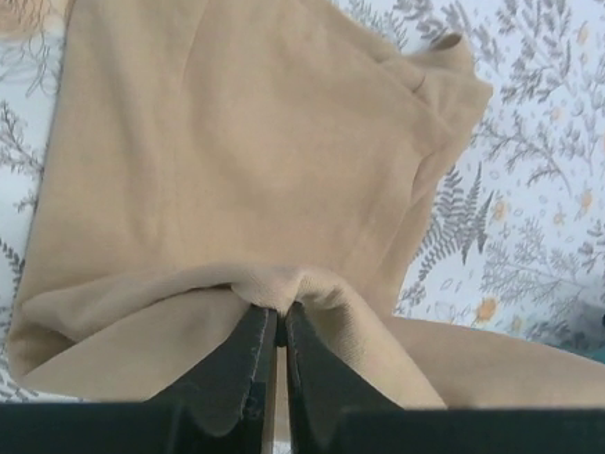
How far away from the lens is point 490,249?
434mm

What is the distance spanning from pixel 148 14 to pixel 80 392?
0.180 meters

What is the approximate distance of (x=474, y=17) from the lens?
38.5 centimetres

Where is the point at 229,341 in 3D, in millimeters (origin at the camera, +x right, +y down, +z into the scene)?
(-15, 23, 108)

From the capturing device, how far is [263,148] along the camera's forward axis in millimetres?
306

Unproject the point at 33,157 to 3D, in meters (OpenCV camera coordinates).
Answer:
(-0.127, -0.033, 0.251)

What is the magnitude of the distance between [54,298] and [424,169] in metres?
0.244

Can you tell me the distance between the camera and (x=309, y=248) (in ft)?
1.098

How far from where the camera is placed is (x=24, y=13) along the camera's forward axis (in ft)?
0.790

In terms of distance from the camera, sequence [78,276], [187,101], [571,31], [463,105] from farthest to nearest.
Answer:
1. [571,31]
2. [463,105]
3. [187,101]
4. [78,276]

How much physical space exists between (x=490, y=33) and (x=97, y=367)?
1.127 ft

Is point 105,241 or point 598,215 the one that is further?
point 598,215

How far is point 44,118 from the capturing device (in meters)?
0.252

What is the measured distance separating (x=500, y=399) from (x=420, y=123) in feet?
0.677

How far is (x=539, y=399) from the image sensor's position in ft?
0.661

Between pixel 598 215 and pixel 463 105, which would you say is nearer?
pixel 463 105

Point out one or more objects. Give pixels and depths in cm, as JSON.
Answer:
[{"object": "tan t-shirt", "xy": [224, 118], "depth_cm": 29.0}]

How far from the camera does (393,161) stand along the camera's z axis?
0.355 m
